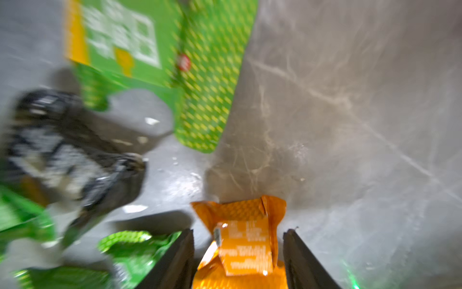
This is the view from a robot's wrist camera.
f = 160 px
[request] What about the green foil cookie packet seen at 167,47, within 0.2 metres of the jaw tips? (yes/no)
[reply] Yes.
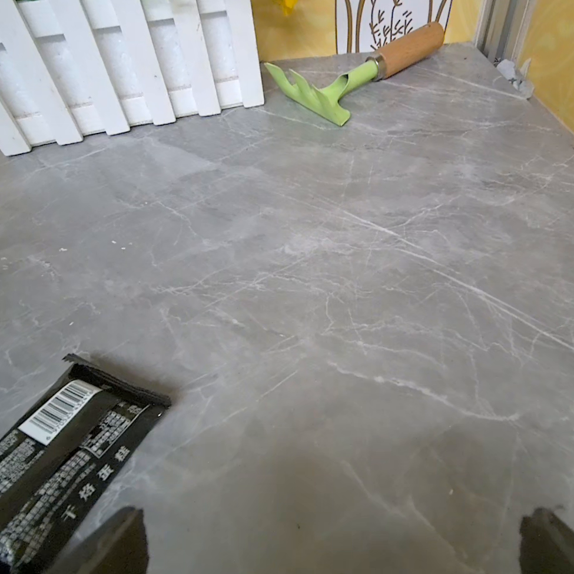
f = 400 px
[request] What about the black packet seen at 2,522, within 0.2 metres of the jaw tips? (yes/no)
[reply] Yes.
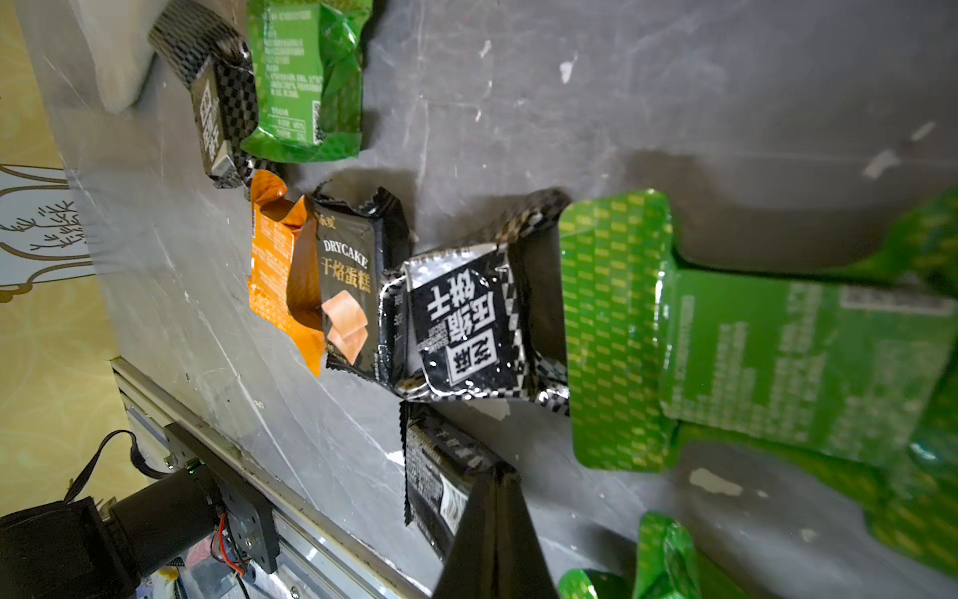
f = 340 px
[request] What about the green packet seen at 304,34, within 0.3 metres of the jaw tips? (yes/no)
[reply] Yes.
